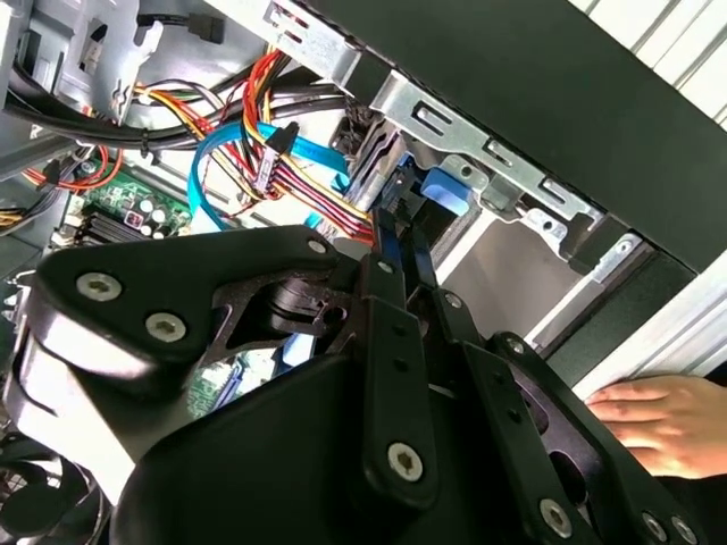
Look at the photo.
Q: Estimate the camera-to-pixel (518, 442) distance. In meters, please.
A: About 0.079 m.
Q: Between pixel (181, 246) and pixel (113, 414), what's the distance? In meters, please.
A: Approximately 0.034 m.
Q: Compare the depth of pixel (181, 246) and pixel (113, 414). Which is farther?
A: Pixel (181, 246) is farther.
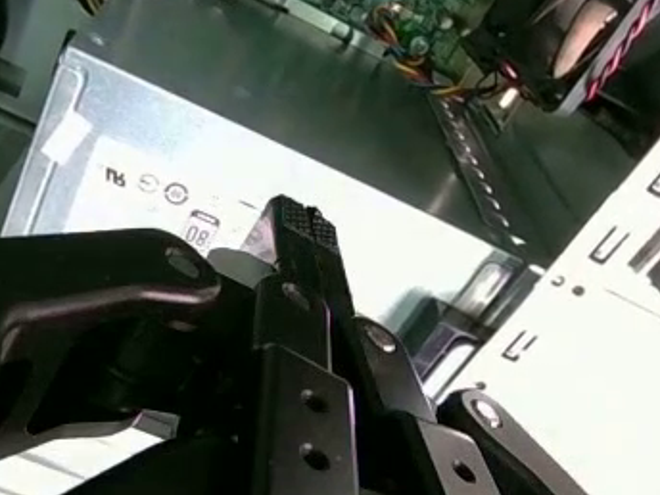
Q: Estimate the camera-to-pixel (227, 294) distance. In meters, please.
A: About 0.117 m.
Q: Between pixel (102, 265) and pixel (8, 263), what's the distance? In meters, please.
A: Approximately 0.014 m.
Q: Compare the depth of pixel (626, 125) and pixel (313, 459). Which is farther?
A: Pixel (626, 125) is farther.
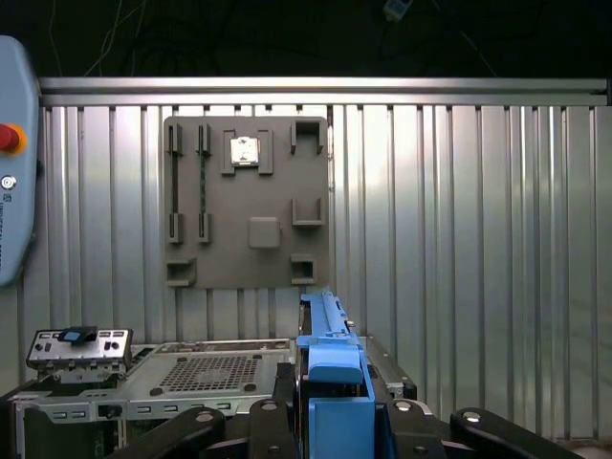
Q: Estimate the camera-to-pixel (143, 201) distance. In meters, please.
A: About 0.483 m.
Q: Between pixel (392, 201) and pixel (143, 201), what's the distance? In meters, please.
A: Approximately 0.323 m.
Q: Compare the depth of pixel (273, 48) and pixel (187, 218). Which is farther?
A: Pixel (273, 48) is farther.
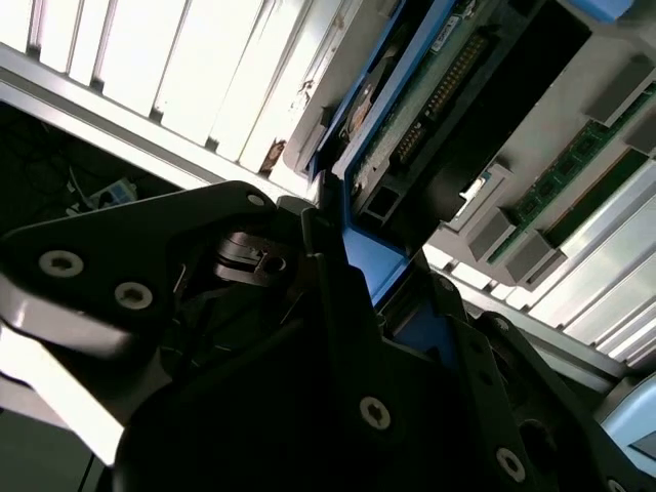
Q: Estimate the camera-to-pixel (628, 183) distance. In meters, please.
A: About 0.278 m.
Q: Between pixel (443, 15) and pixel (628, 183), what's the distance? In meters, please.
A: Approximately 0.236 m.
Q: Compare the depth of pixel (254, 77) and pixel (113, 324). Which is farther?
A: Pixel (254, 77) is farther.
